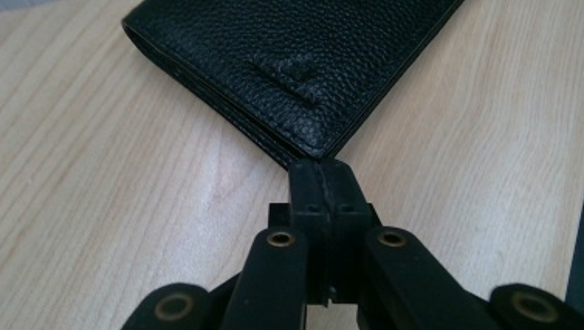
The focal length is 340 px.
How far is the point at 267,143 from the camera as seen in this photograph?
0.122m

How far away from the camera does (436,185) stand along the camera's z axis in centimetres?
13.0

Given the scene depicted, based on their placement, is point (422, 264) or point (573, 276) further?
point (573, 276)

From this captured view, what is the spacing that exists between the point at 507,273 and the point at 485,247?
0.037 feet

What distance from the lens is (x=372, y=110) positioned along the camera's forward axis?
128 millimetres

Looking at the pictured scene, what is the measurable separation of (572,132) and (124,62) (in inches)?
7.35

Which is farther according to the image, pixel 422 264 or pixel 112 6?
pixel 112 6

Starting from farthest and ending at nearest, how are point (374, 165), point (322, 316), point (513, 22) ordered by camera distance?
point (513, 22) > point (374, 165) > point (322, 316)

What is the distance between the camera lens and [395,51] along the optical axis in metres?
0.128

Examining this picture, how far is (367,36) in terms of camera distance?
12.8 cm

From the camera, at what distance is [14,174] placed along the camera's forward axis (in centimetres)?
11.9

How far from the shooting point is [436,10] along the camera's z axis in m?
0.135

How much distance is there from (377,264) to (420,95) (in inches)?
3.78

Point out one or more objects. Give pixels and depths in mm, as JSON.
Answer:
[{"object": "wallet", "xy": [295, 50], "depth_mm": 123}]

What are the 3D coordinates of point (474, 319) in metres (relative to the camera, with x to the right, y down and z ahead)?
(0.027, 0.023, 0.051)

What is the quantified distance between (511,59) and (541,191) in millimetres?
59

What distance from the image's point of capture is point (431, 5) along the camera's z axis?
0.136 meters

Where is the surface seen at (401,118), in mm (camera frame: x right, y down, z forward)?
(44, -19, 137)
